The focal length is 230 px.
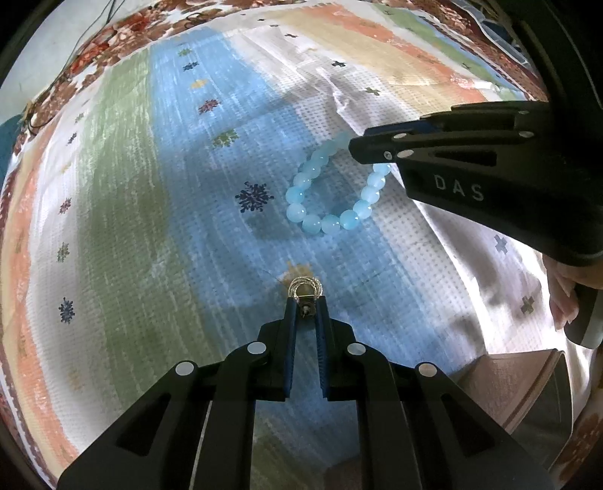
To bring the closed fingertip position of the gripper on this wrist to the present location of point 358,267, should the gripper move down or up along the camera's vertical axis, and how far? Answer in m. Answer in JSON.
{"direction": "up", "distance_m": 0.025}

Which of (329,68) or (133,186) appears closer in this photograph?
(133,186)

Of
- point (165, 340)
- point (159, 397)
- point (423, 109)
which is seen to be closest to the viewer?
point (159, 397)

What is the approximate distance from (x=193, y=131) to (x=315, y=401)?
0.690 ft

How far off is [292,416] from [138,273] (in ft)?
0.423

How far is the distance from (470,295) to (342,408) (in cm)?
10.6

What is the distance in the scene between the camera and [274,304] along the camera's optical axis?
0.122 metres

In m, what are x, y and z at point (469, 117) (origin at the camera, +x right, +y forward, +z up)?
(0.088, 0.086, 0.071)

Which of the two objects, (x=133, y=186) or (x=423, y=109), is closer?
(x=133, y=186)

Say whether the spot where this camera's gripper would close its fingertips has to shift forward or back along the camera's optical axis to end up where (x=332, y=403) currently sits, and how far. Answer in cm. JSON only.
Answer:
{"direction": "back", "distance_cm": 2.7}

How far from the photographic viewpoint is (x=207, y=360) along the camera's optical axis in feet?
0.357

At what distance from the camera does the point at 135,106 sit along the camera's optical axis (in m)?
0.173

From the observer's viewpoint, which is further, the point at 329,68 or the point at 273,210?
the point at 329,68

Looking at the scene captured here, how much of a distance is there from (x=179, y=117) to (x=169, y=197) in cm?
9.0

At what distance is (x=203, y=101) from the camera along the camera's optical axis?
17.0 cm

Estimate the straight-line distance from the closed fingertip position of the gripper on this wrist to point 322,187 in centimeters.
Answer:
7.5

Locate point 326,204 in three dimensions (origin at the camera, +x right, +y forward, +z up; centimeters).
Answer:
(1.3, 13.9, 2.7)

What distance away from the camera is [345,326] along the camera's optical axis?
0.093 metres

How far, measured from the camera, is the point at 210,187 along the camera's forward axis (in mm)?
142

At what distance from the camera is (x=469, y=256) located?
0.129 metres

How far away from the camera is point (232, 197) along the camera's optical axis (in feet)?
0.459

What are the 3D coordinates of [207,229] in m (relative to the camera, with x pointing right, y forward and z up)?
(-0.061, 0.134, 0.012)

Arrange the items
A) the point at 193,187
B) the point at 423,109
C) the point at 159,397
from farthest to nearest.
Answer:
the point at 423,109 > the point at 193,187 > the point at 159,397

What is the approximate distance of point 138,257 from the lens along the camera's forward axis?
127mm

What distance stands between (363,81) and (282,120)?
10.2 centimetres

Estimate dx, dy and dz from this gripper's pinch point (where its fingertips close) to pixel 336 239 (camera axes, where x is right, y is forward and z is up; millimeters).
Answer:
(18, 2, 40)

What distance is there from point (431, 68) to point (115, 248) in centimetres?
41.2
